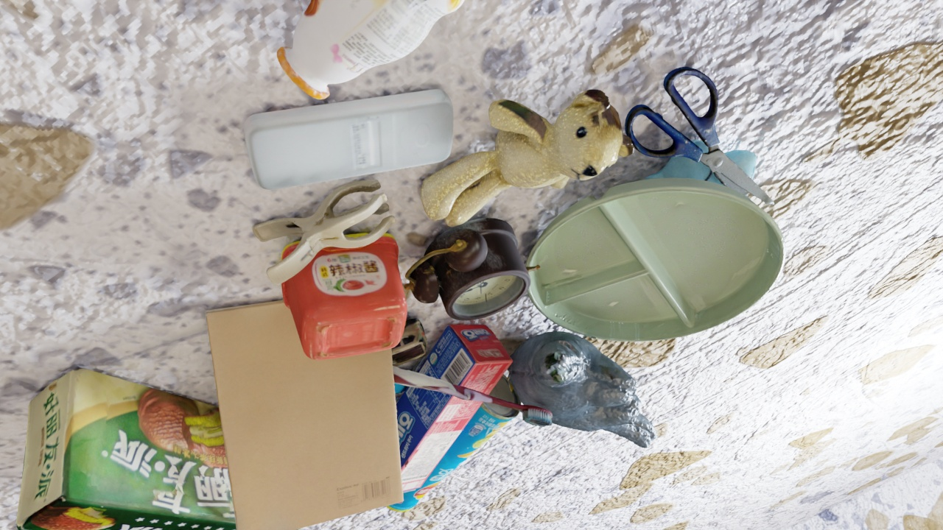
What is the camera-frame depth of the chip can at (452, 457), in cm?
78.4
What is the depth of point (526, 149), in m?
0.454
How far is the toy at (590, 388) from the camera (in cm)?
71.5
